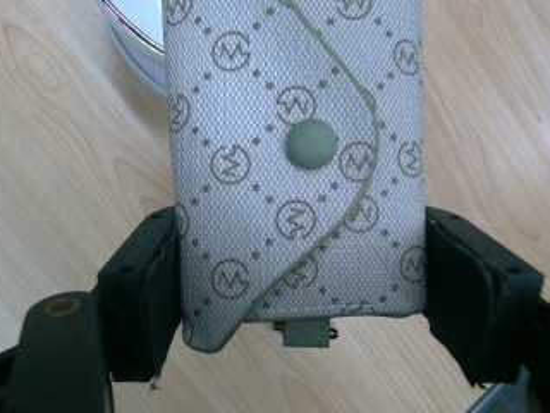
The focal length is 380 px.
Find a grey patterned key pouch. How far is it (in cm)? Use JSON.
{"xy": [293, 88], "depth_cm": 7.7}
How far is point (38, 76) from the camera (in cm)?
21.7
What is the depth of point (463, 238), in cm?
7.7
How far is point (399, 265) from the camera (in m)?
0.082
